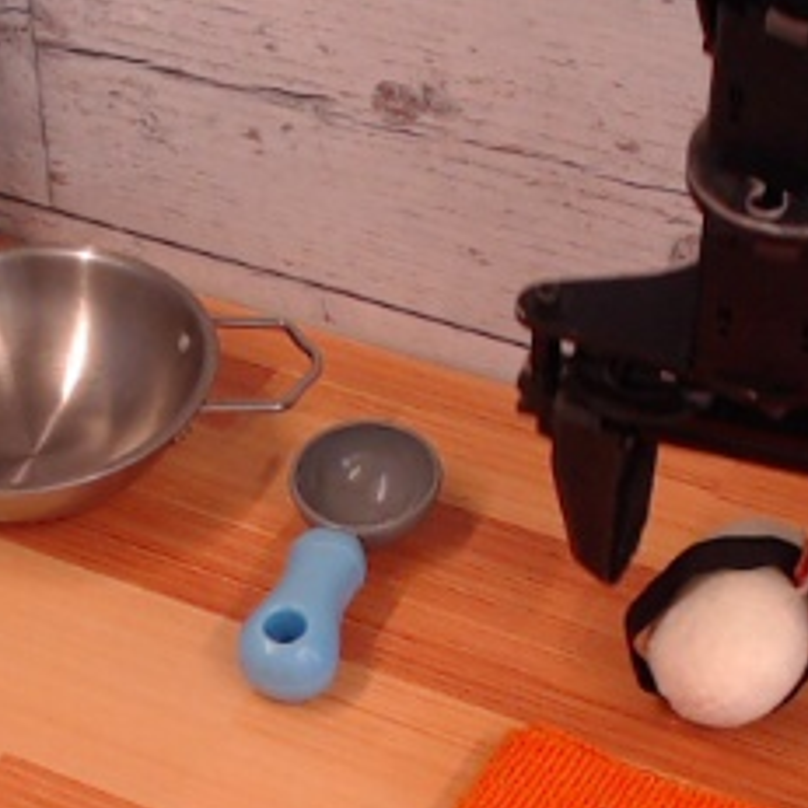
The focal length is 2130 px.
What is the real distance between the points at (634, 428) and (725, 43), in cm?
9.3
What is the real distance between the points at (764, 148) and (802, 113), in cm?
1.2
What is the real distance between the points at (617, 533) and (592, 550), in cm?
0.7
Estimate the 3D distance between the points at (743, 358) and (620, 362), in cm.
3.2
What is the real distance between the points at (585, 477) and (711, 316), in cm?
5.3
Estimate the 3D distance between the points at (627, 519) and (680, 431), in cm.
3.5
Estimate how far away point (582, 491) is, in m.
0.45
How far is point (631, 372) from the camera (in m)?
0.44
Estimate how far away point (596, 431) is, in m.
0.43
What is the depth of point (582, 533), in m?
0.46
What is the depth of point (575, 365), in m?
0.44
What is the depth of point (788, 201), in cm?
37.7
